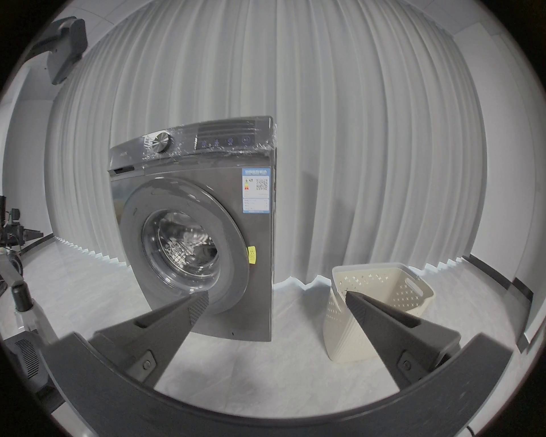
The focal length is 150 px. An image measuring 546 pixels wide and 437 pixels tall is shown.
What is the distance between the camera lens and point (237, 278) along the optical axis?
432mm

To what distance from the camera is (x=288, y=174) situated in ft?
2.48

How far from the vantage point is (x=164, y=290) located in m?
0.47

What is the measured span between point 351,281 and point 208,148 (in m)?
0.70

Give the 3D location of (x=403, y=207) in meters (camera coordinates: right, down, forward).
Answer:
(0.813, -0.069, 0.744)

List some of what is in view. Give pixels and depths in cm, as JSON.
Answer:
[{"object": "basket", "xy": [342, 330], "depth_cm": 38.4}]

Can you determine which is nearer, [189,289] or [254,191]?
[254,191]

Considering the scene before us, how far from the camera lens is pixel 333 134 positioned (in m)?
0.69

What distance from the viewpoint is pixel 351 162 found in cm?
71.8

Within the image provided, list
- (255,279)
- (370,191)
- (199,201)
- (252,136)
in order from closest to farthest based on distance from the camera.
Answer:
(252,136), (199,201), (255,279), (370,191)

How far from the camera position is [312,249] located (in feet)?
2.83

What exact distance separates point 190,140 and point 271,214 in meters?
0.28

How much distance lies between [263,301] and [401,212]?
952 millimetres

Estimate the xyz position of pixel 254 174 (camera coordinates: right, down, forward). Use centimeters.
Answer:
(-4.6, -10.4, 34.1)

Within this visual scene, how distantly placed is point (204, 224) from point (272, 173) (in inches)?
8.93

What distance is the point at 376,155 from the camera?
687 mm

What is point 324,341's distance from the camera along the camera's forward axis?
0.52 metres

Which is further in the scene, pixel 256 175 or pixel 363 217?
pixel 363 217
